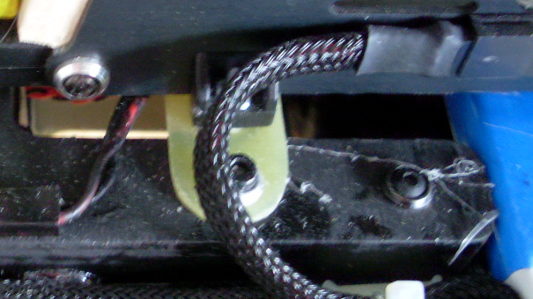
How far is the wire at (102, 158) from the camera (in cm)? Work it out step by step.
Opposite edges: (134, 97), (68, 223)
True size ~ 1.9 cm
Size in the image = sqrt((134 - 68)**2 + (223 - 97)**2) = 142 px
Focal length ~ 990 px
Depth = focal length * true size / size in the image = 990 * 1.9 / 142 = 13.2 cm
